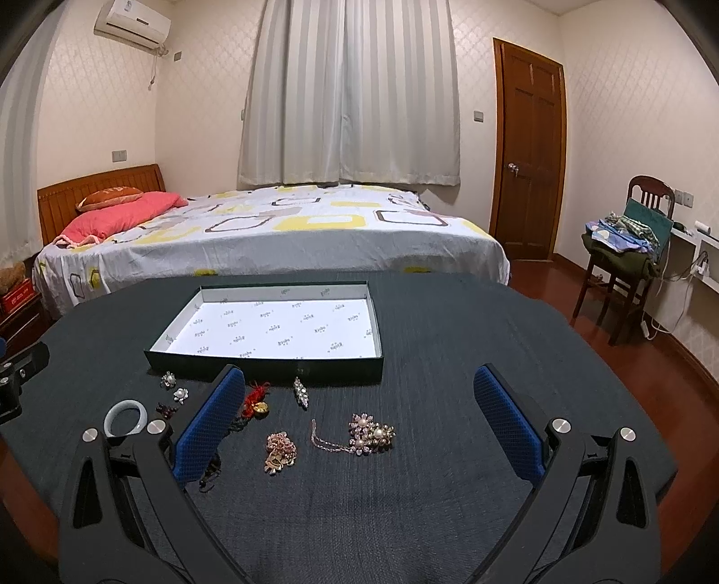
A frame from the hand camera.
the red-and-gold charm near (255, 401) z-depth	10.8 in
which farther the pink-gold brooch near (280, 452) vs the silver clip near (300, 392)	The silver clip
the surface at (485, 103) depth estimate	66.7 in
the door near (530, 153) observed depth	72.5 in
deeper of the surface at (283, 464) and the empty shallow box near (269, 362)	The empty shallow box near (269, 362)
